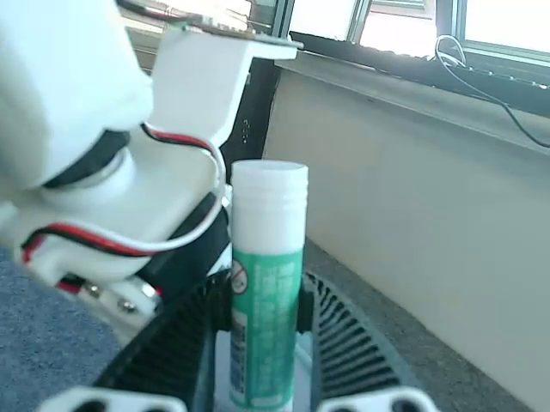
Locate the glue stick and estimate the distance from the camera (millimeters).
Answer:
[268,282], 109 millimeters

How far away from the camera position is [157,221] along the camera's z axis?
101mm

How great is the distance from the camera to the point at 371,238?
21.22 inches

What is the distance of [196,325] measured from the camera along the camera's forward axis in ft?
0.324

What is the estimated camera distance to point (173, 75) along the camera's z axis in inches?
4.97

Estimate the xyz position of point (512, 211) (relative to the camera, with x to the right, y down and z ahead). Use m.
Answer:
(0.228, 0.005, 0.390)

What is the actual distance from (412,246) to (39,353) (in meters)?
0.406

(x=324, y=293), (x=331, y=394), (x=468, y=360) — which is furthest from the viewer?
(x=468, y=360)

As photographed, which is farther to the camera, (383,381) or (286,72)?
(286,72)

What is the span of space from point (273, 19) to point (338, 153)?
0.252m

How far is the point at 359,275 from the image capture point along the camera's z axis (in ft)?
1.680

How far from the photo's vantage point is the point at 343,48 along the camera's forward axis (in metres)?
0.496

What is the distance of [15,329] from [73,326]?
44mm

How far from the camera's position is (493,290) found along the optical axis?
41.6cm

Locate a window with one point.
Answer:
(482,26)

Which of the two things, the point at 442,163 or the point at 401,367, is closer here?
the point at 401,367

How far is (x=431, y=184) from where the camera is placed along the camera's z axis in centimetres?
45.8

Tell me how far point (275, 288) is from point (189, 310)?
24 millimetres

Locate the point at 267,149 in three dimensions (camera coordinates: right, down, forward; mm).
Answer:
(-32, -104, 713)
